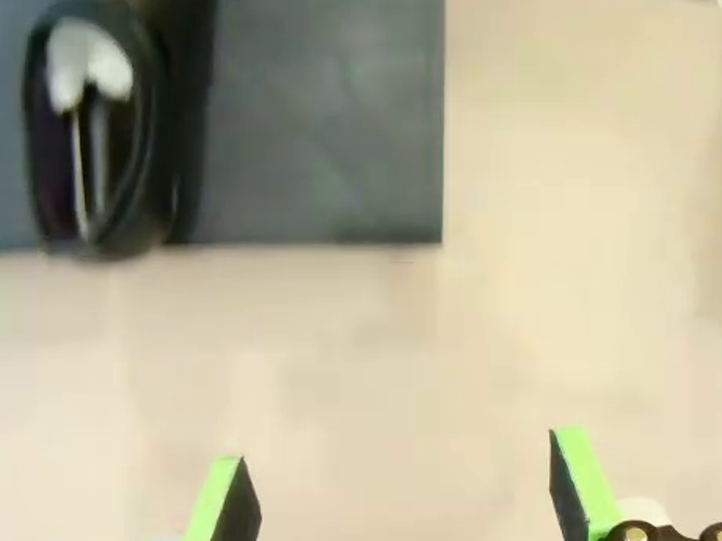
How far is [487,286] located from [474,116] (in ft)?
0.39

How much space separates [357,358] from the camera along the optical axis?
0.38 m

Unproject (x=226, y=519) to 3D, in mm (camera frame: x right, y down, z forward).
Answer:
(-29, 53, 112)

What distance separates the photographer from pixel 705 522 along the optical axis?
0.36 meters

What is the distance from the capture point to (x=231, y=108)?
305mm

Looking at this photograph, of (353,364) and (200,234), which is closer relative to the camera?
(200,234)

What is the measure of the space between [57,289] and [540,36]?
40.1 centimetres

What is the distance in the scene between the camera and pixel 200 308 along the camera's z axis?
1.246ft

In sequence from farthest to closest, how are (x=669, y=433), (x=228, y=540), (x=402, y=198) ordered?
(x=669, y=433), (x=402, y=198), (x=228, y=540)

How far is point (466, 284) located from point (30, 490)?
1.226 feet

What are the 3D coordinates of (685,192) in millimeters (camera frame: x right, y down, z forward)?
(238, -61, 372)

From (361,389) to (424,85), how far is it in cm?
19.8

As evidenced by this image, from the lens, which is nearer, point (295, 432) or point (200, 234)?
point (200, 234)

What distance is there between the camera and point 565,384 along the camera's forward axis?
37.0 centimetres

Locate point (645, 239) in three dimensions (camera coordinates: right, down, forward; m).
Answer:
(0.202, -0.024, 0.372)

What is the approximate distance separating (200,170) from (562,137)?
244 mm

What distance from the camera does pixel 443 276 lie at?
37.5 centimetres

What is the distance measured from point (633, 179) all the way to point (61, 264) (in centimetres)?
42.1

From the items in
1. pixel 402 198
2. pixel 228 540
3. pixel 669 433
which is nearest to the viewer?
pixel 228 540

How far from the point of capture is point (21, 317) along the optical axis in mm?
384

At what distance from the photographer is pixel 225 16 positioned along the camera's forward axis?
29.5cm

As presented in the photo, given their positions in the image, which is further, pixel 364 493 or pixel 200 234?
pixel 364 493

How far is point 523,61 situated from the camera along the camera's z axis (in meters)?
0.38
